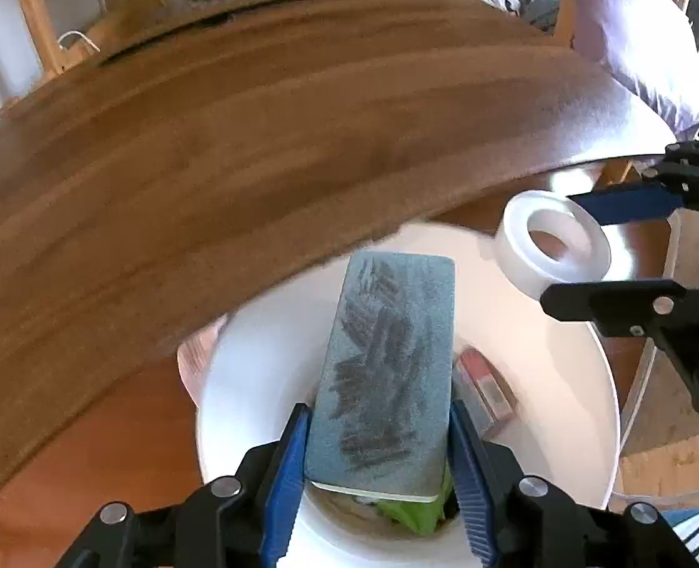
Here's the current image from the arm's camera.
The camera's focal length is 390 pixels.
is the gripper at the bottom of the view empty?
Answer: No, it's holding something.
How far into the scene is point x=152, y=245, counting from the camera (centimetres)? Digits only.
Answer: 15.7
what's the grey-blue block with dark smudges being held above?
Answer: A round white container.
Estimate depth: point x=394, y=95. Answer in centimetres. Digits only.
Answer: 22.4
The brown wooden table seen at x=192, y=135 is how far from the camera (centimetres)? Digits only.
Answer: 19.9
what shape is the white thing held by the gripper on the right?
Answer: It's a short, round ring with a hole through the middle.
